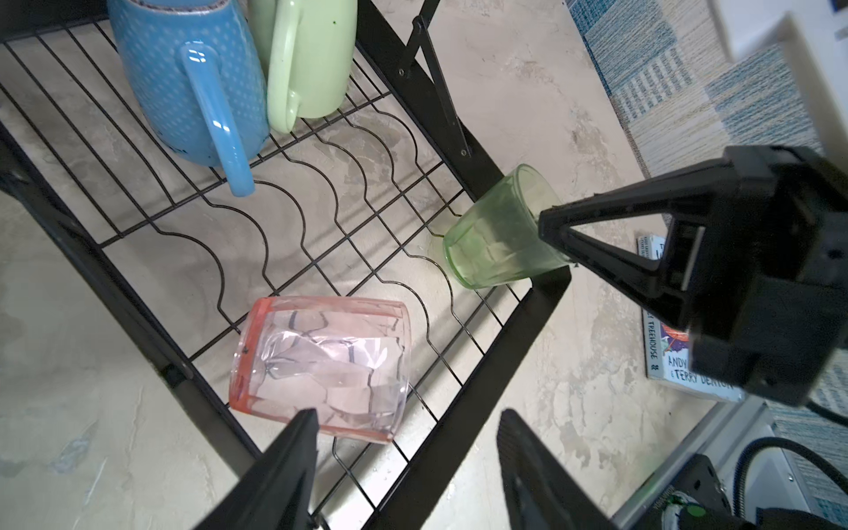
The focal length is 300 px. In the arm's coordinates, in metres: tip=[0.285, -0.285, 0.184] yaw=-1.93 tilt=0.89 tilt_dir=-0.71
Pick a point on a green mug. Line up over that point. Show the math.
Green mug: pixel (304, 32)
Where the gripper would land: (356, 404)
Offset right in the image ≈ -0.052 m
Offset up in the image ≈ 0.212 m
Image right, in the arm's axes = (cos(yaw), sin(yaw)) = (cos(-1.93), sin(-1.93)) = (-0.352, -0.936)
Image up, in the arm's axes = (-sin(yaw), cos(yaw)) = (0.936, -0.352)
Move = offset right × image right + offset up × image up = -0.052 × (-0.352, -0.936) + 0.212 × (0.936, -0.352) = (0.217, -0.026) m
Target = tip + move = (0.285, -0.285) + (0.217, -0.026) = (0.502, -0.311) m
Distance to move = √(0.217² + (-0.026)²) = 0.219 m
Lined up before moving (within 0.02 m)? 0.219 ≥ 0.02, so no
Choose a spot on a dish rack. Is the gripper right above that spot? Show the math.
Dish rack: pixel (375, 175)
Where the gripper would land: (356, 404)
Offset right in the image ≈ 0.023 m
Offset up in the image ≈ 0.184 m
Image right, in the arm's axes = (cos(yaw), sin(yaw)) = (cos(-1.93), sin(-1.93)) = (-0.352, -0.936)
Image up, in the arm's axes = (-sin(yaw), cos(yaw)) = (0.936, -0.352)
Move = offset right × image right + offset up × image up = 0.023 × (-0.352, -0.936) + 0.184 × (0.936, -0.352) = (0.164, -0.086) m
Target = tip + move = (0.285, -0.285) + (0.164, -0.086) = (0.449, -0.371) m
Distance to move = √(0.164² + (-0.086)²) = 0.185 m
Lined up (within 0.02 m)? 0.185 ≥ 0.02, so no
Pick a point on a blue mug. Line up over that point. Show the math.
Blue mug: pixel (192, 70)
Where the gripper would land: (356, 404)
Offset right in the image ≈ -0.101 m
Offset up in the image ≈ 0.152 m
Image right, in the arm's axes = (cos(yaw), sin(yaw)) = (cos(-1.93), sin(-1.93)) = (-0.352, -0.936)
Image up, in the arm's axes = (-sin(yaw), cos(yaw)) = (0.936, -0.352)
Move = offset right × image right + offset up × image up = -0.101 × (-0.352, -0.936) + 0.152 × (0.936, -0.352) = (0.178, 0.041) m
Target = tip + move = (0.285, -0.285) + (0.178, 0.041) = (0.463, -0.244) m
Distance to move = √(0.178² + 0.041²) = 0.183 m
Lined up before moving (within 0.02 m)? 0.183 ≥ 0.02, so no
